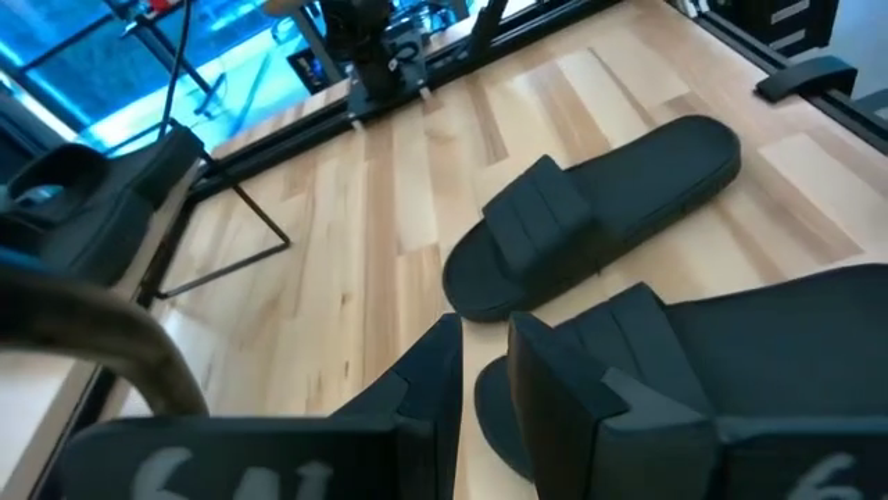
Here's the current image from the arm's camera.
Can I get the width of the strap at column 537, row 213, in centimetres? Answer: 6.7 cm
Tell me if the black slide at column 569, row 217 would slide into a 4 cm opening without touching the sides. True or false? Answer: false
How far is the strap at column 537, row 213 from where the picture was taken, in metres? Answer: 0.314 m
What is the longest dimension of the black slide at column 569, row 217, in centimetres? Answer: 24.2 cm
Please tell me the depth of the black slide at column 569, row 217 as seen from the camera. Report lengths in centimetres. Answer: 29.8 cm
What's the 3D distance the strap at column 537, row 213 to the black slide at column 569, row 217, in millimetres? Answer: 25 mm
